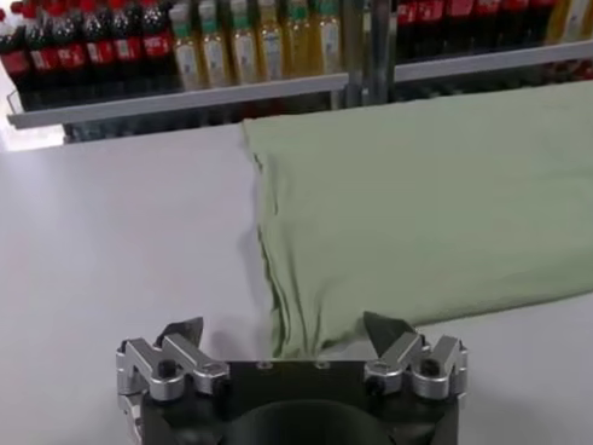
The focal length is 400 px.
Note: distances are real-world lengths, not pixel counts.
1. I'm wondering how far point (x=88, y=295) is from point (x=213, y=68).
85.7 cm
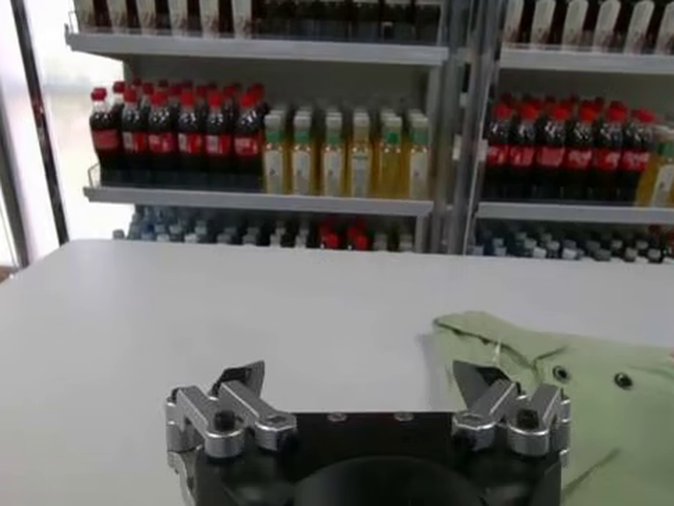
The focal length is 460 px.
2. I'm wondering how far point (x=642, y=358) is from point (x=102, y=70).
176.2 cm
